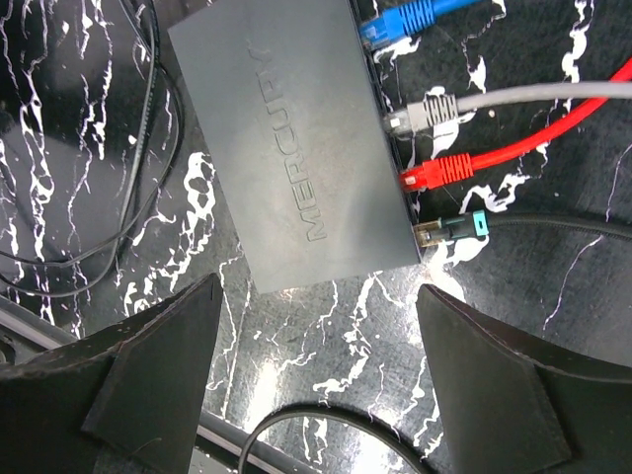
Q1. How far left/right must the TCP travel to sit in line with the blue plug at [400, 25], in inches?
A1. right 1.5 inches

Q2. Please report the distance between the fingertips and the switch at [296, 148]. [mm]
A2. 86 millimeters

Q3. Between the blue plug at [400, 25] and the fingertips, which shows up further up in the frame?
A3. the blue plug at [400, 25]

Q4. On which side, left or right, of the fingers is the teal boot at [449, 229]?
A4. right

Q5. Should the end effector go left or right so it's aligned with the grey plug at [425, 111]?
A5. right

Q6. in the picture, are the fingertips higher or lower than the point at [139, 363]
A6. higher

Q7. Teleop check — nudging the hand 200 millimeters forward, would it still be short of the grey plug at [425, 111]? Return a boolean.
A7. false

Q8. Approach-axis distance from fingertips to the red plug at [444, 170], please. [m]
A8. 0.065 meters

